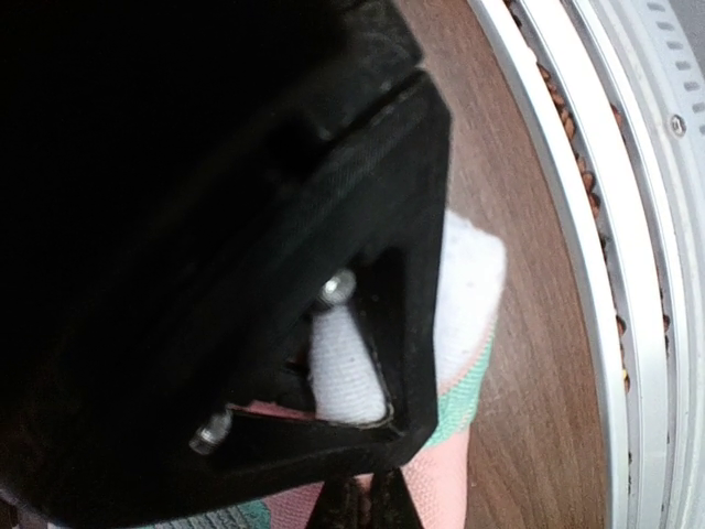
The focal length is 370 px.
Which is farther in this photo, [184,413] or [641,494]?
[641,494]

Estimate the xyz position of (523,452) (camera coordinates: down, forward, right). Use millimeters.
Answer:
(67, 122, 62)

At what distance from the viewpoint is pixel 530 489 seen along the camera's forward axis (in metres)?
0.12

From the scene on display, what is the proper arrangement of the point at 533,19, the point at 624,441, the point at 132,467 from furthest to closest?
the point at 624,441 → the point at 533,19 → the point at 132,467

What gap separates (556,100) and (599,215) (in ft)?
0.15

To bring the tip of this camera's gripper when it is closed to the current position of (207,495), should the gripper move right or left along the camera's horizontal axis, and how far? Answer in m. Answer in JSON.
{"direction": "left", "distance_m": 0.021}

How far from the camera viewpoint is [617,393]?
0.13 metres

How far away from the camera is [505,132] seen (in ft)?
0.36

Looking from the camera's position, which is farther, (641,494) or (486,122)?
(641,494)

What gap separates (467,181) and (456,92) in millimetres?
30

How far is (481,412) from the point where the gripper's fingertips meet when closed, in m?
0.05

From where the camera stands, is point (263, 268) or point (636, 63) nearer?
point (263, 268)

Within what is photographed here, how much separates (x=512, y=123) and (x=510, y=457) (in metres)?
0.12

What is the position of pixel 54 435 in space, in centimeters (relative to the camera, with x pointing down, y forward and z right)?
(1.5, 2.5, -2.9)

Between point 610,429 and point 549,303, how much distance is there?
73 millimetres

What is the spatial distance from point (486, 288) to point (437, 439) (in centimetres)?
4.5

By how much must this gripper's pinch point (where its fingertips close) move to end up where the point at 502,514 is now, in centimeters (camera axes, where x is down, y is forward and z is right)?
(4.6, 3.2, 5.7)

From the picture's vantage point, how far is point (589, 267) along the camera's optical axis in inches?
4.63

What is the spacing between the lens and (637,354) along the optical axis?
0.12 m

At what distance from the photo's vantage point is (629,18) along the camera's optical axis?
0.355 ft

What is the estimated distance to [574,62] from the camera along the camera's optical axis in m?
0.11

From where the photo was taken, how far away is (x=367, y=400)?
0.230ft

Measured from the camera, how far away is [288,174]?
1.35 inches

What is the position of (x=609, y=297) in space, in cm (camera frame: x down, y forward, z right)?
(0.8, 12.0, 9.4)

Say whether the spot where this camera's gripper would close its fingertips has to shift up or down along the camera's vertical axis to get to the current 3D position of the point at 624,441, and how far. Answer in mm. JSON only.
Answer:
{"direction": "down", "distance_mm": 23}

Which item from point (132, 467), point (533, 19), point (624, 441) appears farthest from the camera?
point (624, 441)

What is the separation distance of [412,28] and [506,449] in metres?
0.15
